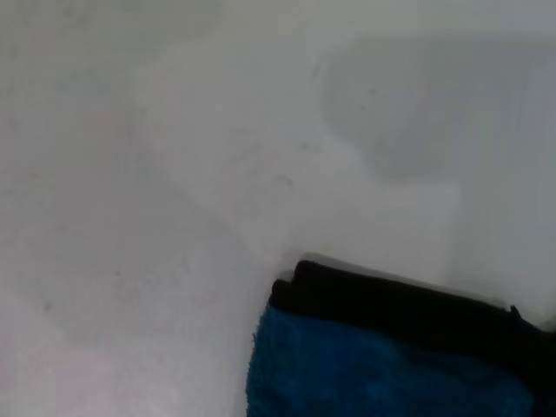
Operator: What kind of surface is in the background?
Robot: It is a plain, whitish-grey surface with shadows across it.
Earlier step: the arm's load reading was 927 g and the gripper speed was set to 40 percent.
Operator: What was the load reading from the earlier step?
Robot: 927 g
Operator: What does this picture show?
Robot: A blue cloth with a black edge lies at the bottom right of a pale, slightly marked surface with soft shadows on it.
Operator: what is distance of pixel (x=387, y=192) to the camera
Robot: 20.4cm
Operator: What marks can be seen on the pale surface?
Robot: Small dark specks and faint smudges
